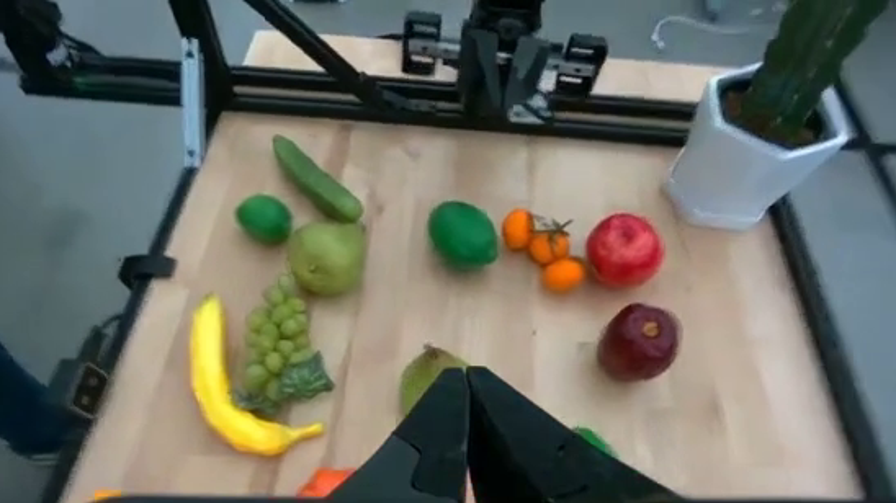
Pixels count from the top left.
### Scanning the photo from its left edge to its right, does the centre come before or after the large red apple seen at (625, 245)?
before

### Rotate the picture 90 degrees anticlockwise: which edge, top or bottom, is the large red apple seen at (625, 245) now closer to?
top

